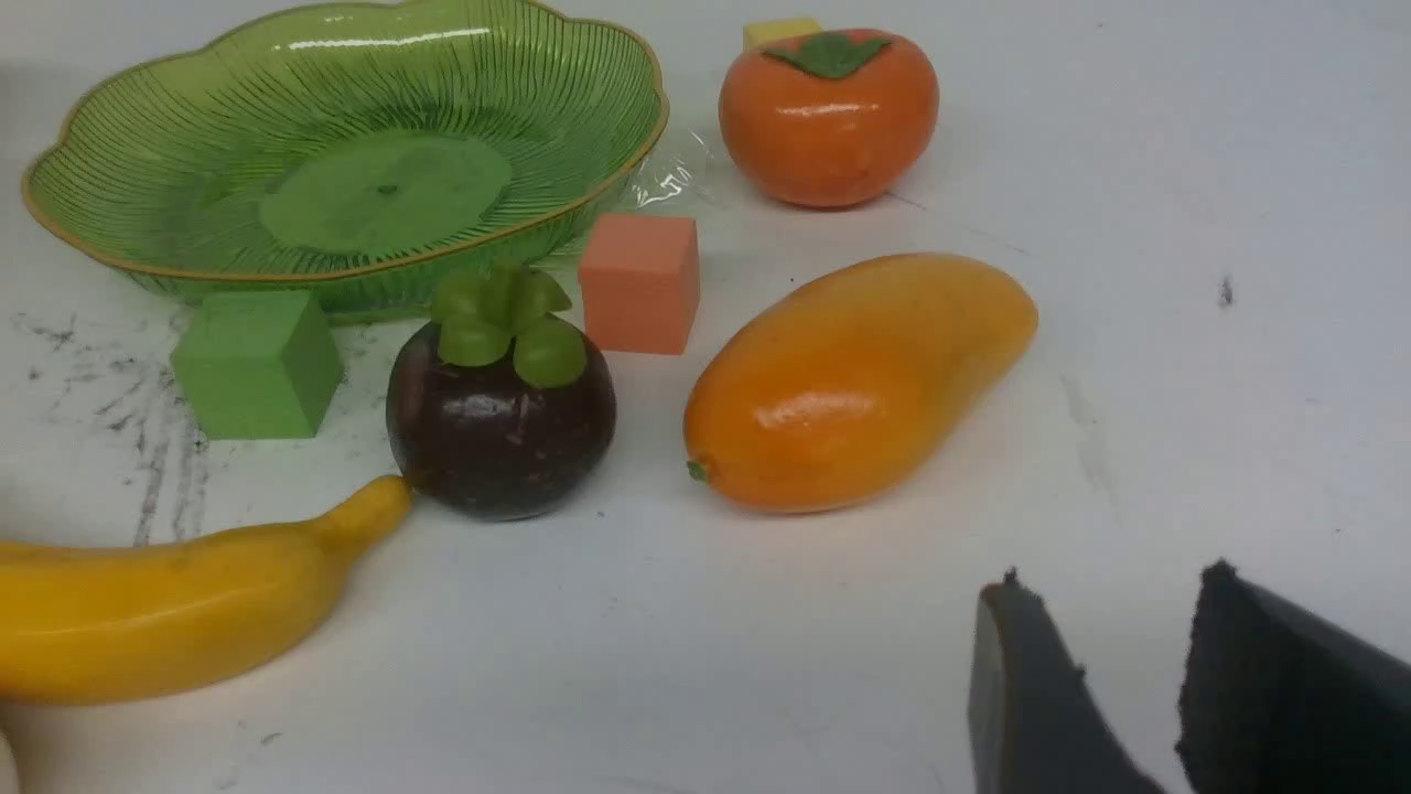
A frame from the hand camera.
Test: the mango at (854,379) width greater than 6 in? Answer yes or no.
No
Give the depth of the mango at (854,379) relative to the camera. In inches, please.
Its depth is about 11.0 in.
